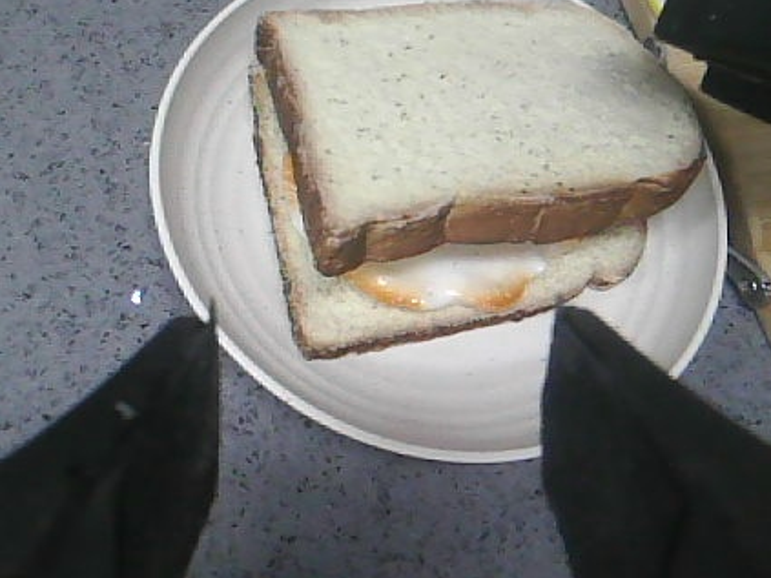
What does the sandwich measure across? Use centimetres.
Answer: 14.8 cm.
